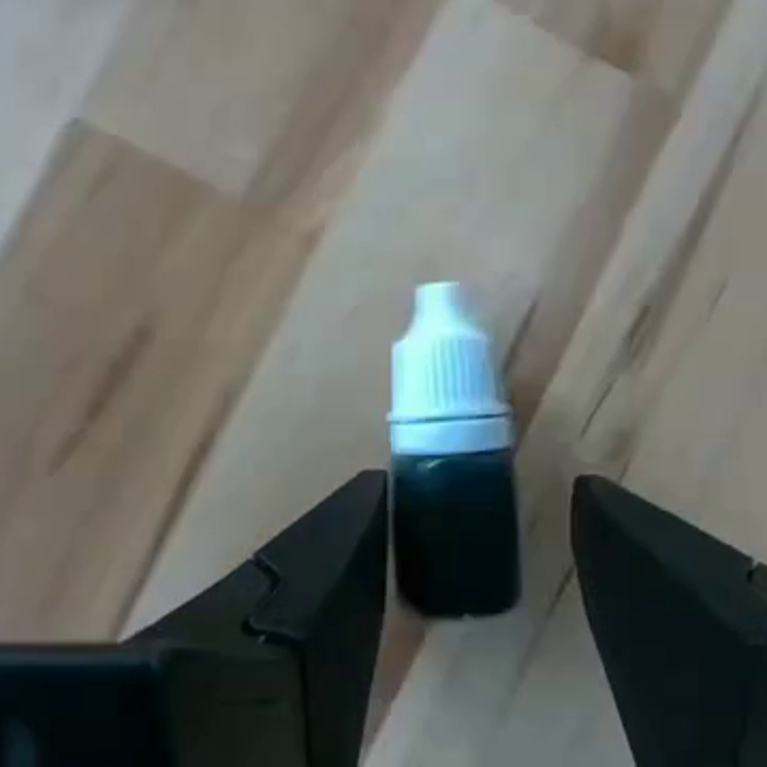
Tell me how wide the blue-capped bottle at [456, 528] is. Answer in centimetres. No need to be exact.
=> about 2 cm
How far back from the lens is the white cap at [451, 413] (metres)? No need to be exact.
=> about 0.10 m
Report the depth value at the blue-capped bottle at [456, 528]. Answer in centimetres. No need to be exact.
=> about 10 cm
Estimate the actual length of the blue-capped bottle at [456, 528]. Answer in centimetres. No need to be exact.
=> about 5 cm
